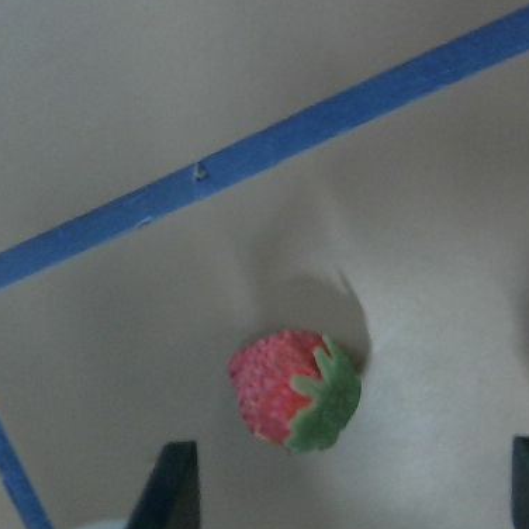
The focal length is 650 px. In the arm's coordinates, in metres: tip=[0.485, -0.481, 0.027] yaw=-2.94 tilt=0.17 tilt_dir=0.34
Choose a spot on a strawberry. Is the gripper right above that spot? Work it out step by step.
Strawberry: pixel (296, 383)
Going straight down, the gripper lands at: (363, 420)
Error right in the image: about -0.016 m
Error up in the image: about 0.016 m
Image right, in the arm's axes = (cos(yaw), sin(yaw)) = (cos(-2.94), sin(-2.94)) = (-0.980, -0.200)
Image up, in the arm's axes = (-sin(yaw), cos(yaw)) = (0.200, -0.980)
Move = error right * image right + error up * image up = -0.016 * (-0.980, -0.200) + 0.016 * (0.200, -0.980) = (0.019, -0.012) m
New position = tip + move = (0.485, -0.481) + (0.019, -0.012) = (0.504, -0.493) m
Length of the move = sqrt(0.019^2 + (-0.012)^2) = 0.022 m
Lined up (within 0.02 m)? 0.022 >= 0.02, so no
